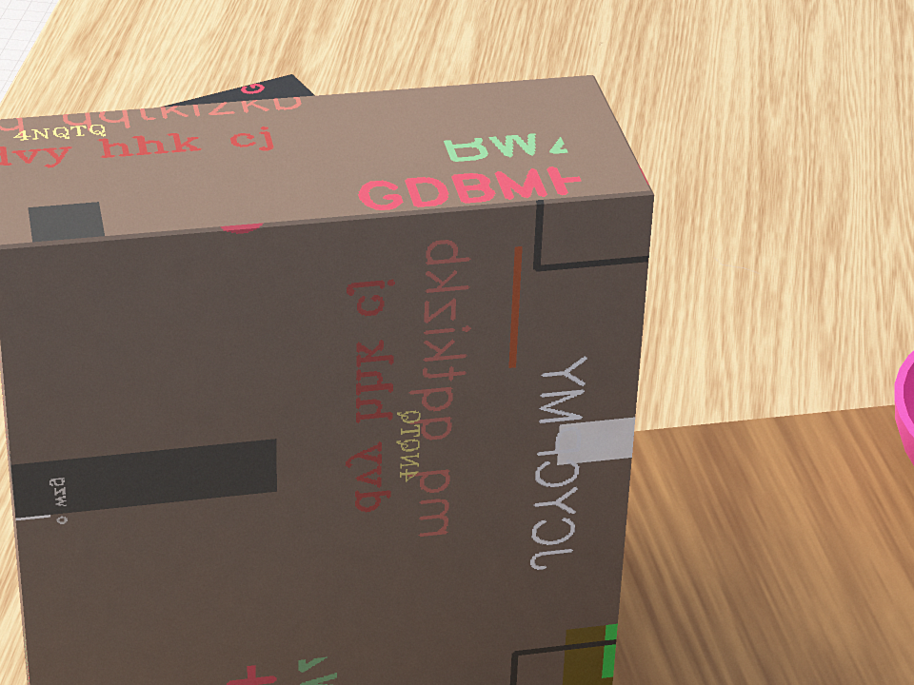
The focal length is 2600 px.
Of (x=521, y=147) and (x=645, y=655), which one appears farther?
(x=645, y=655)

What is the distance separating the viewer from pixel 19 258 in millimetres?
614

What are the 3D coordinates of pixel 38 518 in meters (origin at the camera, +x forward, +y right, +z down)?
(0.658, -0.106, 0.045)

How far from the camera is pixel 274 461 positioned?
26.11 inches

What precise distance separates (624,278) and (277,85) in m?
0.18

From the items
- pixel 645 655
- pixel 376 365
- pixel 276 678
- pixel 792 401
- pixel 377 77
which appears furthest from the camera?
pixel 377 77

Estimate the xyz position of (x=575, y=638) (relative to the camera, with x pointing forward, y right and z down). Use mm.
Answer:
(719, 33, 82)

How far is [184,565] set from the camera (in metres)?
0.68

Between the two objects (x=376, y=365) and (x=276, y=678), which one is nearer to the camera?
(x=376, y=365)

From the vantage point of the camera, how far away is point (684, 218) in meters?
1.02

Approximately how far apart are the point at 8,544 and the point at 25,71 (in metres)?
0.32

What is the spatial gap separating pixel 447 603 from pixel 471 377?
0.07m

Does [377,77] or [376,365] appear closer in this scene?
[376,365]

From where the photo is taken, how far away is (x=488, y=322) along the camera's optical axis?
65.2cm

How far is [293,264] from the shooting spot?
63.0 cm

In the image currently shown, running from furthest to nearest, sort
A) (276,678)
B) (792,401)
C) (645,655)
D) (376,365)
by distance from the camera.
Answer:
(792,401), (645,655), (276,678), (376,365)

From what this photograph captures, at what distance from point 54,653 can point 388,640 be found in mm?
90

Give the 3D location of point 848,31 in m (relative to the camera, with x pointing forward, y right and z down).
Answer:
(1.148, 0.173, -0.137)

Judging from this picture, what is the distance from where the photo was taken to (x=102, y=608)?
2.228ft

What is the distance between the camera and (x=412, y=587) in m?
0.70

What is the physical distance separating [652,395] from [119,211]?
33.3 centimetres

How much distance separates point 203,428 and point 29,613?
7.1cm

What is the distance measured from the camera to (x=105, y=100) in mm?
1078
